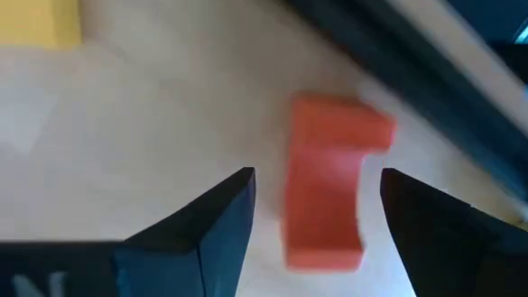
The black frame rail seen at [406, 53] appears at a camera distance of 96mm.
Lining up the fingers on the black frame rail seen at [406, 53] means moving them 28mm right and 47mm up.
